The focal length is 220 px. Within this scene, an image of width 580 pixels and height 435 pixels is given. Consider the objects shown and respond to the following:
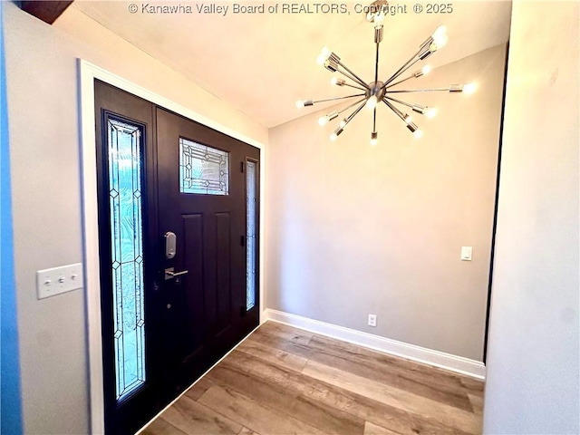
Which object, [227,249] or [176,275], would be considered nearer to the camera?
[176,275]

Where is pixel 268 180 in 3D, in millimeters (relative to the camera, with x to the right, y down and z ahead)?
(-255, -440, 2635)

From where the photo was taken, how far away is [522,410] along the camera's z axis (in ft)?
2.10

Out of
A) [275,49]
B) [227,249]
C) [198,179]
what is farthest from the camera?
[227,249]

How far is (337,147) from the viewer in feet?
7.47

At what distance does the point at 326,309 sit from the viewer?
2434mm

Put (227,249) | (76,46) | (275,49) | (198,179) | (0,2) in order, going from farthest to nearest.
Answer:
(227,249)
(198,179)
(275,49)
(76,46)
(0,2)

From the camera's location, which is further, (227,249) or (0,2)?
(227,249)

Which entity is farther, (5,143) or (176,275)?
(176,275)

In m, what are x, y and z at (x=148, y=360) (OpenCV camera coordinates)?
(-0.92, 0.93, 1.43)

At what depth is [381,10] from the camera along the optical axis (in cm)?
103

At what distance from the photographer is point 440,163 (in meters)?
1.90

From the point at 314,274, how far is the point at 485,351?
5.16ft

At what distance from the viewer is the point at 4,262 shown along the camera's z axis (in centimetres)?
91

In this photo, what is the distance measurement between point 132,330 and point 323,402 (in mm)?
1406

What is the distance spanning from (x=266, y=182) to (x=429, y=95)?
1.77m

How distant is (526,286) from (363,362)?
176cm

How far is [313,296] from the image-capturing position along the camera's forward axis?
98.3 inches

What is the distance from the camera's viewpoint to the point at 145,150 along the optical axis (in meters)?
1.35

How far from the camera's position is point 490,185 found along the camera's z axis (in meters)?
1.76

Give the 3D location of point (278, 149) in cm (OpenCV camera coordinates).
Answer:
(-13, -80, 258)

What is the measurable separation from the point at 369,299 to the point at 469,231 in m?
1.08

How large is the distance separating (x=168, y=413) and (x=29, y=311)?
1.13 metres
